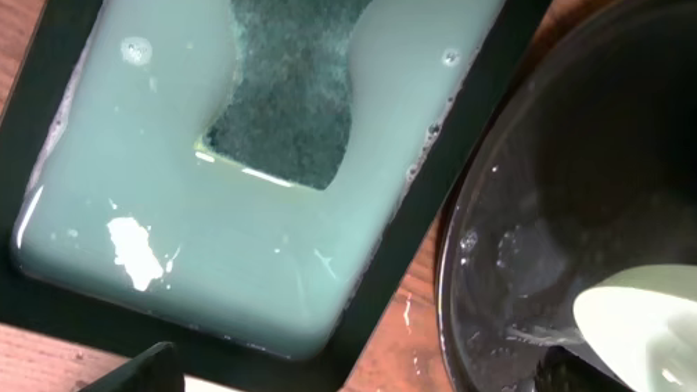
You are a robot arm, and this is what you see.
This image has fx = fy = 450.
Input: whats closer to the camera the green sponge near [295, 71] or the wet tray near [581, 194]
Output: the green sponge
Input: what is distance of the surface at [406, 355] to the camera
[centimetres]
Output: roughly 29.2 cm
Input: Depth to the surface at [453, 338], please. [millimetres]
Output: roughly 288 mm
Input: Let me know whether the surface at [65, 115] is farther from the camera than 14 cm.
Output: yes
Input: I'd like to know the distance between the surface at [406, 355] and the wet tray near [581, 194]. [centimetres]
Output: roughly 15.3 cm
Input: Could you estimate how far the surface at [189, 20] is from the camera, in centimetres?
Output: roughly 21.6 cm
